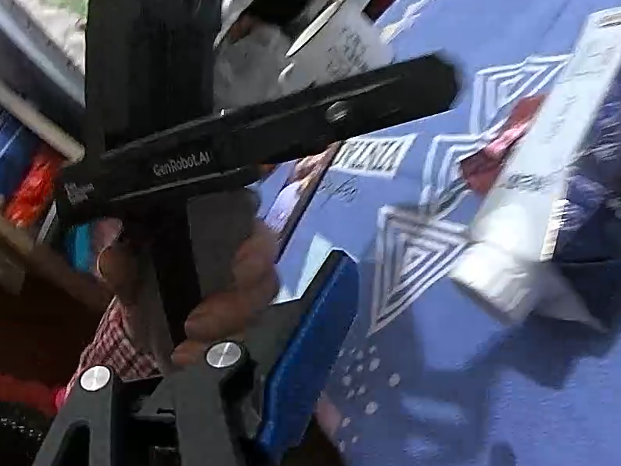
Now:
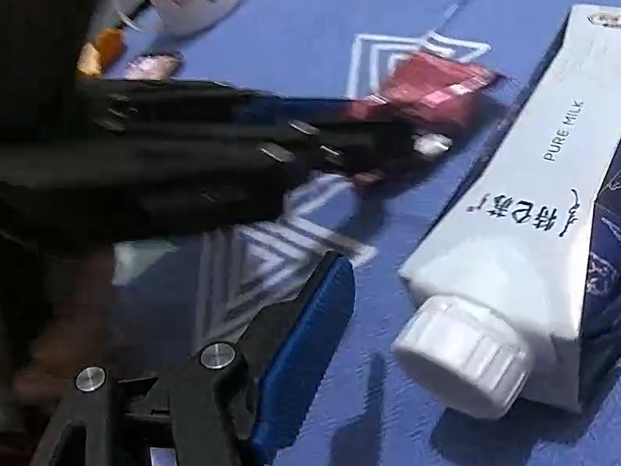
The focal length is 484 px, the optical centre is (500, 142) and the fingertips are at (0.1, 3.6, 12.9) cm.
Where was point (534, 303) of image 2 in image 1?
[528, 241]
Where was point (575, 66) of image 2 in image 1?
[575, 67]
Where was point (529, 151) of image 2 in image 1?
[536, 139]
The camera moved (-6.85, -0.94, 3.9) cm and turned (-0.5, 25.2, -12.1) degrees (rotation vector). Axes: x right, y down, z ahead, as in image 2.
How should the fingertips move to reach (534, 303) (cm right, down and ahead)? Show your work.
Same point in image 1: (528, 241)
Lens distortion: small
Without the rotation = (528, 241) rotated by (0.5, -25.2, 12.1) degrees = (283, 225)
Parallax in x = 283 - 534 = -251 px
Pixels from centre = 283 - 500 = -217 px
Depth = (focal length * move right - pixels from centre * move ahead) / parallax = (484 * (-6.85) - (-217) * 3.9) / (-251) = (-3315.4 - (-846.3)) / (-251) = -2469.1 / (-251) = 9.8 cm
Right of the camera = (x - centre x) * depth / focal length = (534 - 500) * 9.8 / 484 = 0.7 cm
Down from the camera = (y - centre y) * depth / focal length = (303 - 142) * 9.8 / 484 = 3.3 cm
From the fingertips = (right, down, depth) - fingertips = (0.7, 3.3, 9.8) - (0.1, 3.6, 12.9) = (0.6, -0.3, -3.1) cm
Would the fingertips close on that exact spot? maybe
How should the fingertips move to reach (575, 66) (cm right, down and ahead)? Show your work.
Same point in image 1: (575, 67)
Lens distortion: small
Without the rotation = (575, 67) rotated by (0.5, -25.2, 12.1) degrees = (375, 56)
Parallax in x = 375 - 575 = -200 px
Pixels from centre = 375 - 500 = -125 px
Depth = (focal length * move right - pixels from centre * move ahead) / parallax = (484 * (-6.85) - (-125) * 3.9) / (-200) = (-3315.4 - (-487.5)) / (-200) = -2827.9 / (-200) = 14.1 cm
Right of the camera = (x - centre x) * depth / focal length = (575 - 500) * 14.1 / 484 = 2.2 cm
Down from the camera = (y - centre y) * depth / focal length = (66 - 142) * 14.1 / 484 = -2.2 cm
From the fingertips = (right, down, depth) - fingertips = (2.2, -2.2, 14.1) - (0.1, 3.6, 12.9) = (2.1, -5.8, 1.2) cm
Would the fingertips close on that exact spot? no
